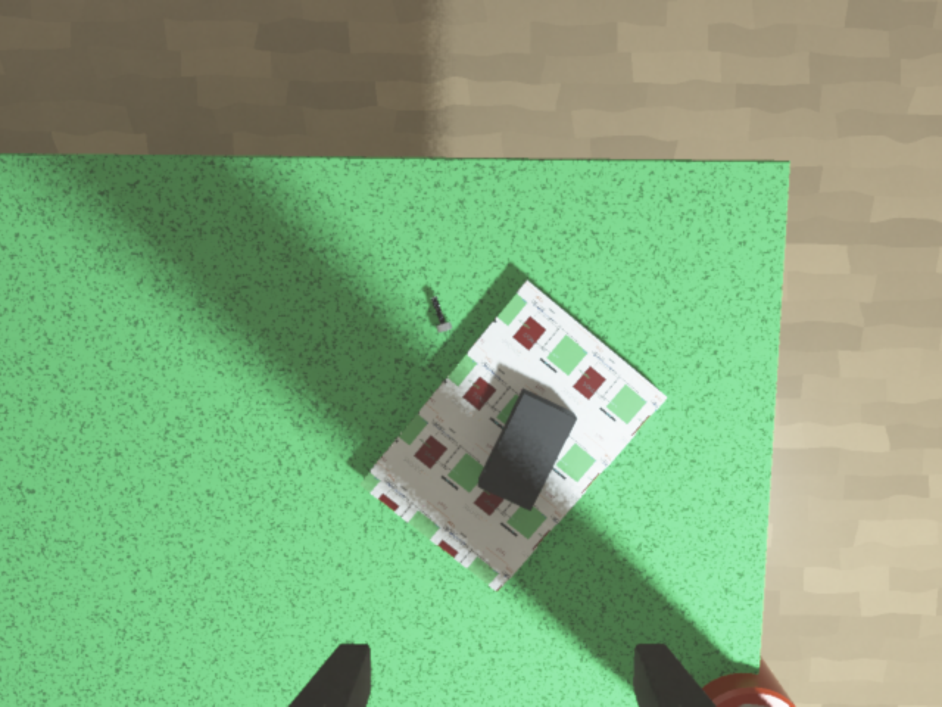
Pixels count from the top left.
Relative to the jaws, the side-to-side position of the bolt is 4.4 centimetres left.
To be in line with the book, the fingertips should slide 1.9 centimetres left.
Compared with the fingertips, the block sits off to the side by 1.7 centimetres right.
